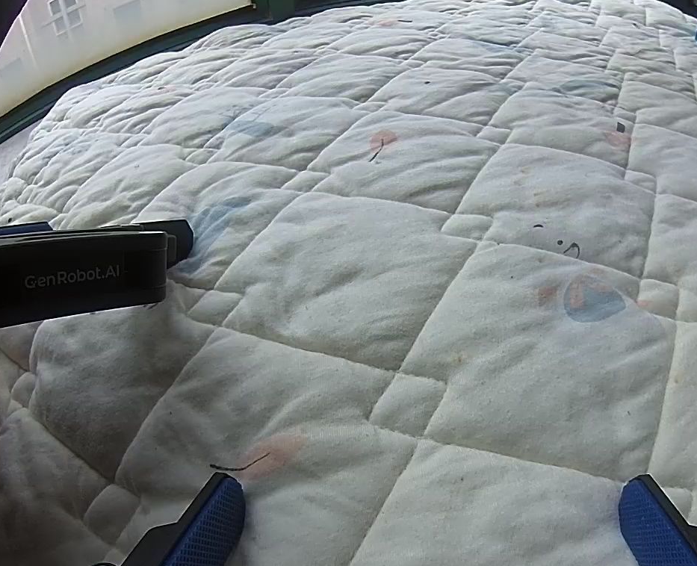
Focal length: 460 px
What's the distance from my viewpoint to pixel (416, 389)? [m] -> ~0.12m
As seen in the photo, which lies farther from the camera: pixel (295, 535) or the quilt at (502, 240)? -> the quilt at (502, 240)
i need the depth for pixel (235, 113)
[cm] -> ~27cm
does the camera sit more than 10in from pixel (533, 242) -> no
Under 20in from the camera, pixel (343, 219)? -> yes
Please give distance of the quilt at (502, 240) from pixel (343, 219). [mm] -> ~60mm
